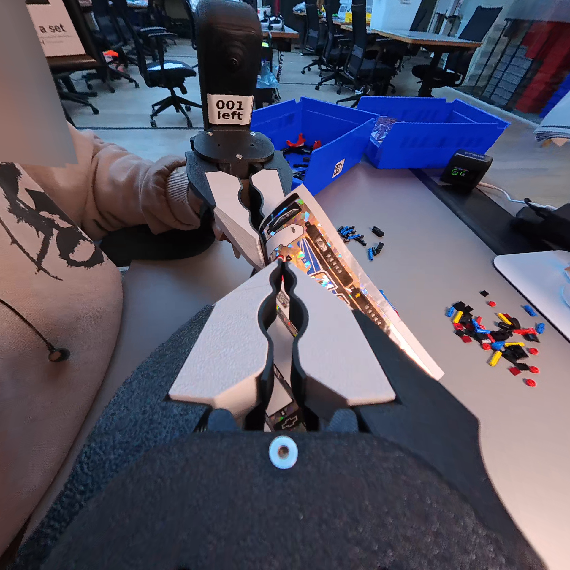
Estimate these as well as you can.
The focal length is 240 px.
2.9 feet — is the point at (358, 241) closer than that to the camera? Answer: Yes.
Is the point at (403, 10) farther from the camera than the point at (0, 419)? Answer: Yes.
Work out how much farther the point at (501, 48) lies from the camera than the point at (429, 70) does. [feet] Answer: 3.8 feet.
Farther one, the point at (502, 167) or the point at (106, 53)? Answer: The point at (106, 53).
